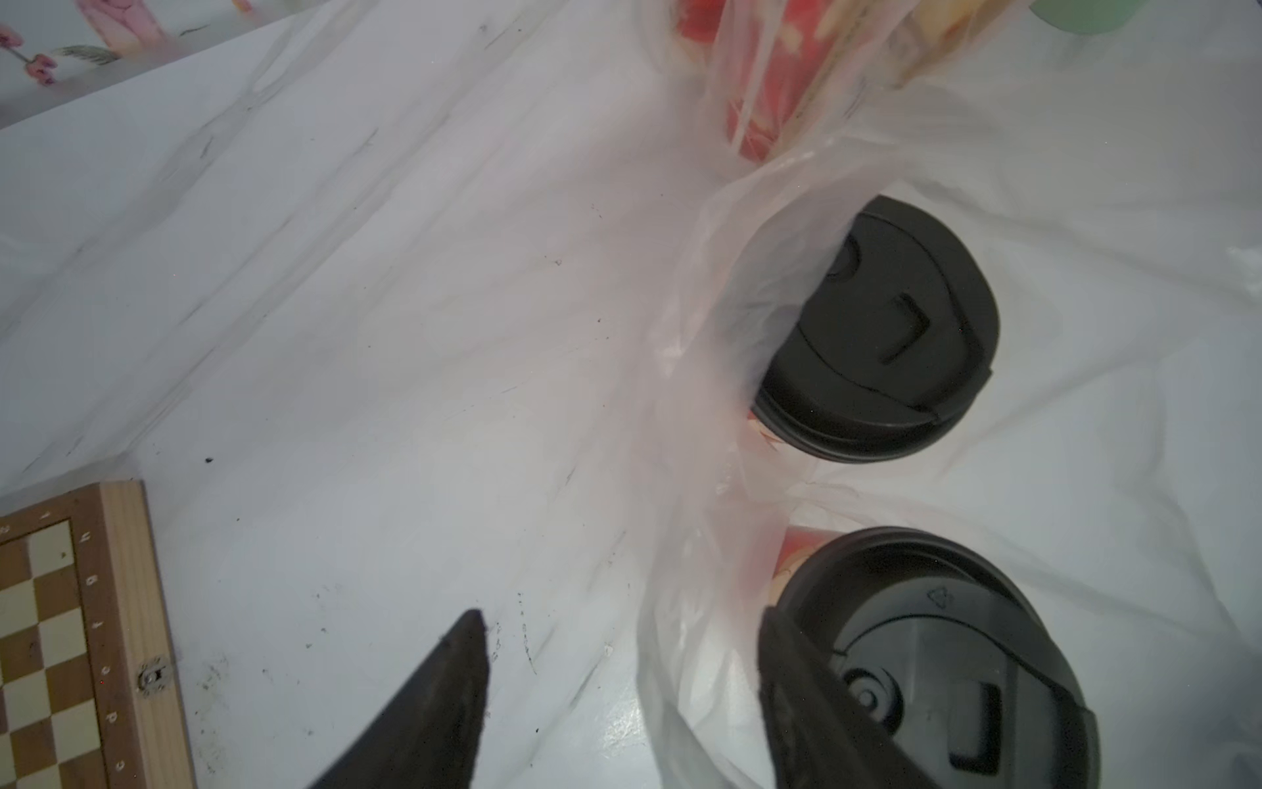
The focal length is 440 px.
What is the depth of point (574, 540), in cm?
30.0
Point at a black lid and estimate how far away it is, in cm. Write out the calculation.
Position in the image: (878, 371)
Edges: (827, 459), (956, 238)
Apparent size = √((956 - 827)² + (459 - 238)²) = 256 px
Actual size ≈ 7.9 cm
Distance from the camera = focal length × actual size / apparent size = 440 × 7.9 / 256 = 13.6 cm
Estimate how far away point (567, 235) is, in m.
0.333
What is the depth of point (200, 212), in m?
0.339
